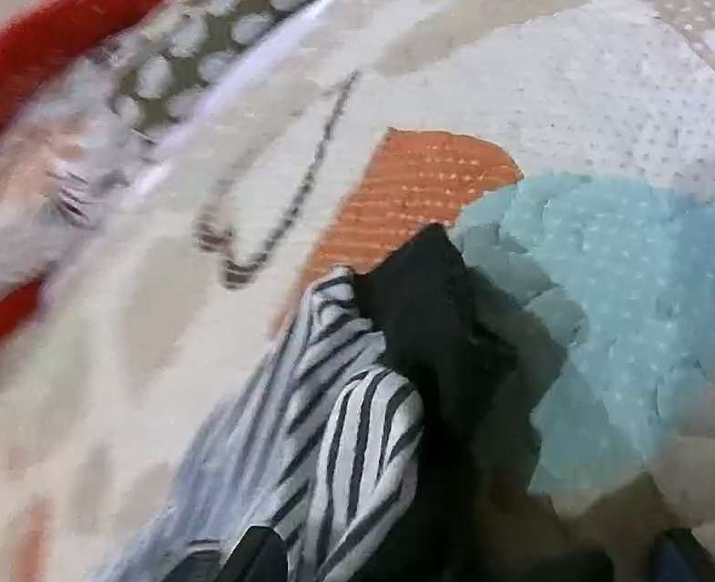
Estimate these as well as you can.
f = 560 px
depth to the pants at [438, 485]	4.6 inches
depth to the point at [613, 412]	4.3 inches
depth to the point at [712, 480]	3.5 inches
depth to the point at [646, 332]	4.5 inches
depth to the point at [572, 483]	4.3 inches
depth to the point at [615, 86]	6.1 inches
